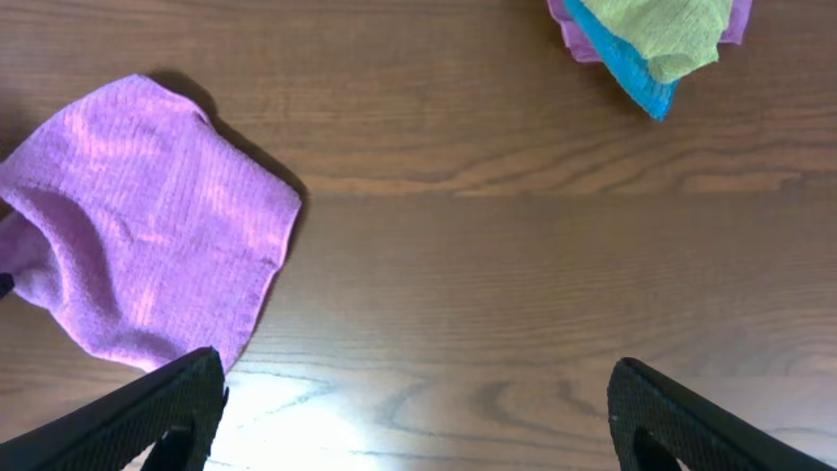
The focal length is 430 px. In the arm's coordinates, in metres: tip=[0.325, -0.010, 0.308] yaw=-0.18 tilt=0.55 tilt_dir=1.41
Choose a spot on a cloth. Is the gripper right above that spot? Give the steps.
Cloth: pixel (147, 230)
Spot straight below the gripper: (420, 309)
Offset right in the image ≈ -0.271 m
Offset up in the image ≈ 0.075 m
Image right, in the arm's axes = (cos(yaw), sin(yaw)) = (cos(-0.18), sin(-0.18)) = (0.984, -0.179)
Image up, in the arm's axes = (-sin(yaw), cos(yaw)) = (0.179, 0.984)
Move = offset right × image right + offset up × image up = -0.271 × (0.984, -0.179) + 0.075 × (0.179, 0.984) = (-0.253, 0.122) m
Target = tip + move = (0.325, -0.010) + (-0.253, 0.122) = (0.072, 0.112) m
Length of the move = √((-0.253)² + 0.122²) = 0.281 m
Lined up (within 0.02 m)? 0.281 ≥ 0.02, so no
